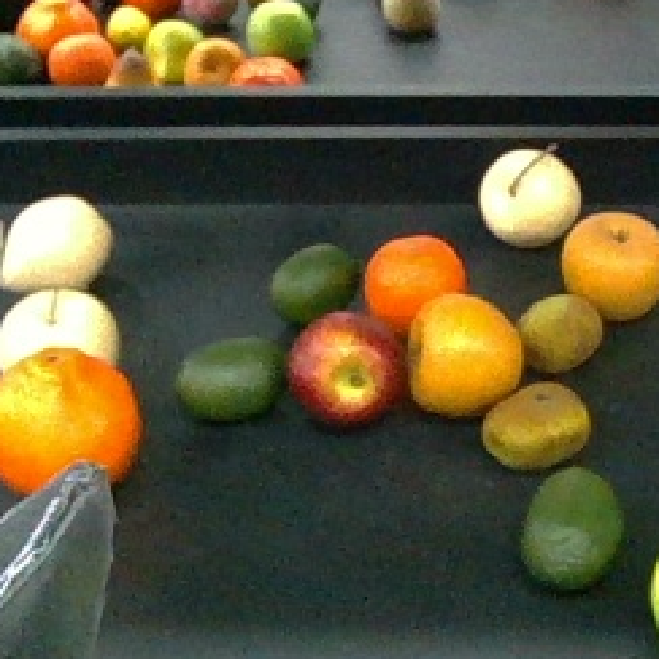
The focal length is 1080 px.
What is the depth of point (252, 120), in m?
1.095
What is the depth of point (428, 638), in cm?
59.1
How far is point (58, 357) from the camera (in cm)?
67.1
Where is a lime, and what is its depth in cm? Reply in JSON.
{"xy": [571, 536], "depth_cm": 60.6}
